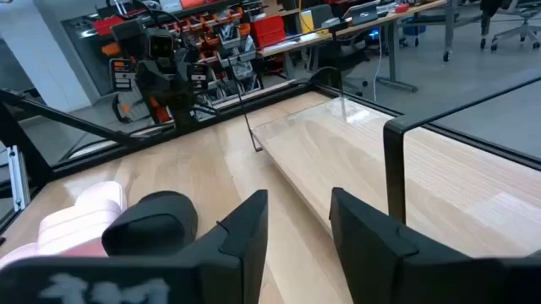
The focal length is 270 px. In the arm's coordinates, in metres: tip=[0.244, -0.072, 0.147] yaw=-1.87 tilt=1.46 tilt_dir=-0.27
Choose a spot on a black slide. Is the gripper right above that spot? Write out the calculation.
Black slide: at (152, 220)
Spot straight below the gripper: below the image
Offset right in the image: about -0.189 m
Offset up in the image: about 0.169 m
Image right, in the arm's axes = (cos(yaw), sin(yaw)) = (cos(-1.87), sin(-1.87)) = (-0.295, -0.956)
Image up, in the arm's axes = (-sin(yaw), cos(yaw)) = (0.956, -0.295)
Move = offset right * image right + offset up * image up = -0.189 * (-0.295, -0.956) + 0.169 * (0.956, -0.295) = (0.217, 0.131) m
Target = tip + move = (0.244, -0.072) + (0.217, 0.131) = (0.461, 0.059) m
Distance to move = sqrt(0.217^2 + 0.131^2) = 0.253 m
Lined up (within 0.02 m)? 0.253 >= 0.02, so no
